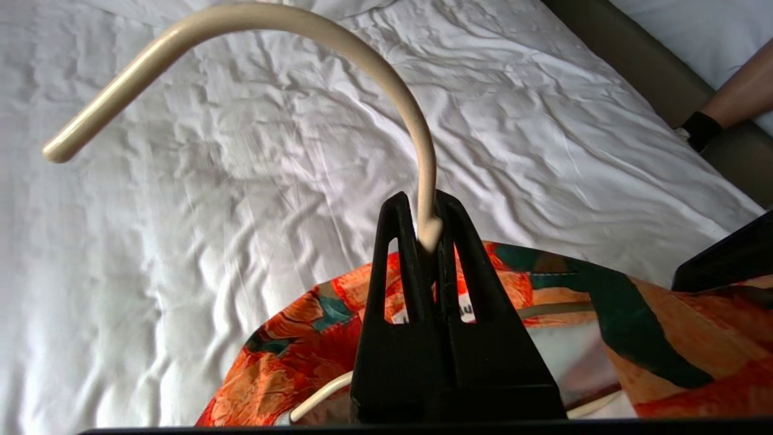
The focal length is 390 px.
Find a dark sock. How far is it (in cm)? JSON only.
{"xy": [701, 130], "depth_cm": 98.1}
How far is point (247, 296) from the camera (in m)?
0.47
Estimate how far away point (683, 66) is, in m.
1.15
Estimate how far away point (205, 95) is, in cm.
65.8
